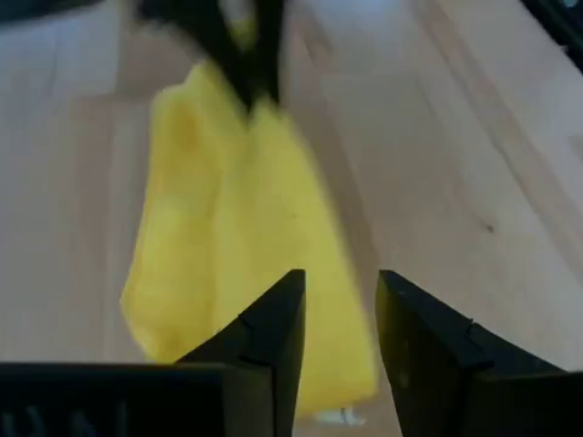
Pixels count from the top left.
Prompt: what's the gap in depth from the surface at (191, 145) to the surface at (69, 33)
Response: 8.5 cm

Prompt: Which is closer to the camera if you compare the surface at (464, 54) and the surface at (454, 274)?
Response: the surface at (454, 274)

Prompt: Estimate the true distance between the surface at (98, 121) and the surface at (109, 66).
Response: 5.8 cm

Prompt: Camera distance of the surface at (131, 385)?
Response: 3.4 cm

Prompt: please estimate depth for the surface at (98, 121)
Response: 26.6 cm

